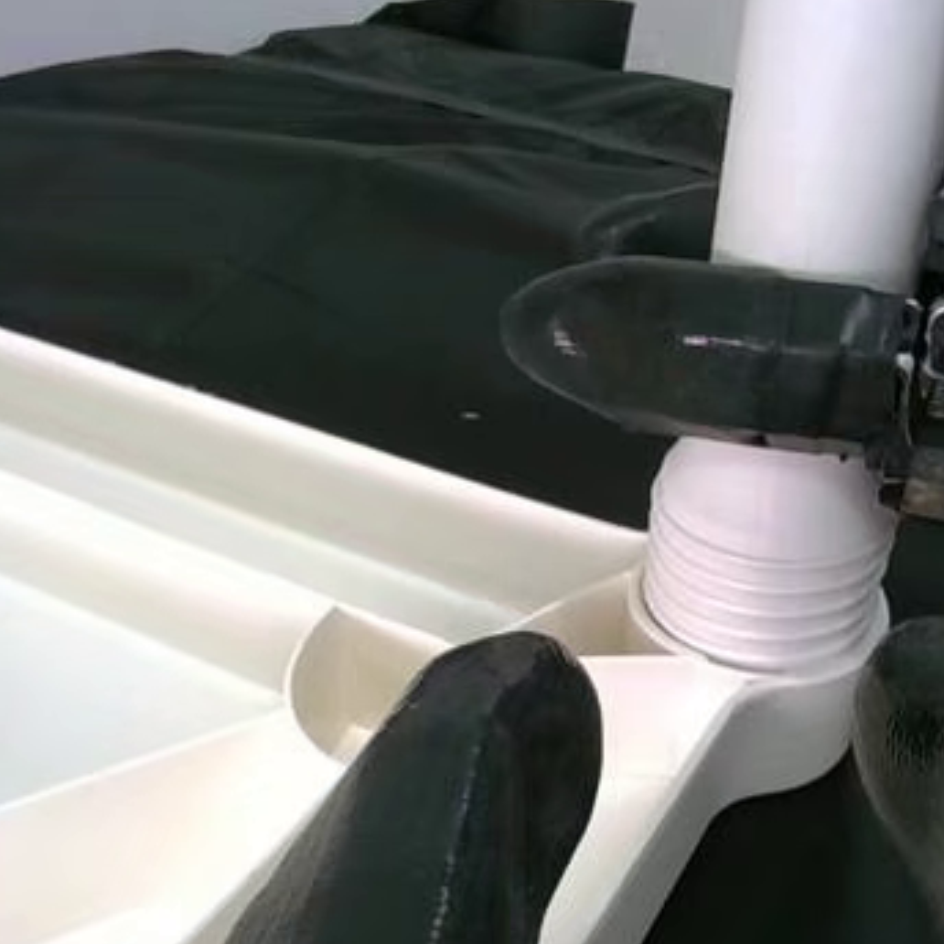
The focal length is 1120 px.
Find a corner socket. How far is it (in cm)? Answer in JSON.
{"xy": [764, 588], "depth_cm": 21.4}
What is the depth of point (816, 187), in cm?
17.5
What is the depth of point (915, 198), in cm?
17.7
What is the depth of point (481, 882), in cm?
6.5
